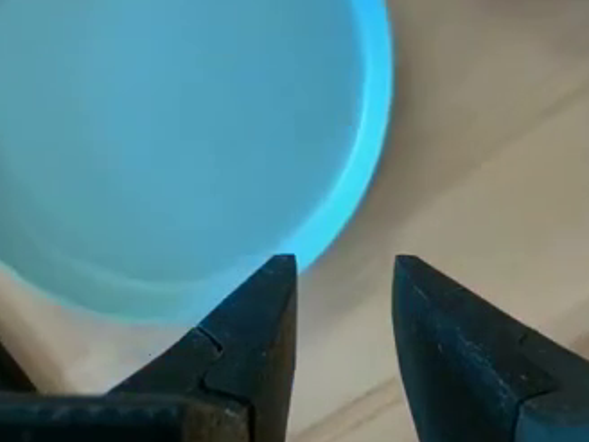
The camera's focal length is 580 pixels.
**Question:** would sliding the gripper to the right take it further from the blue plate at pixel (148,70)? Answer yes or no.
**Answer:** yes

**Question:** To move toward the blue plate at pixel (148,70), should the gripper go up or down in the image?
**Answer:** up

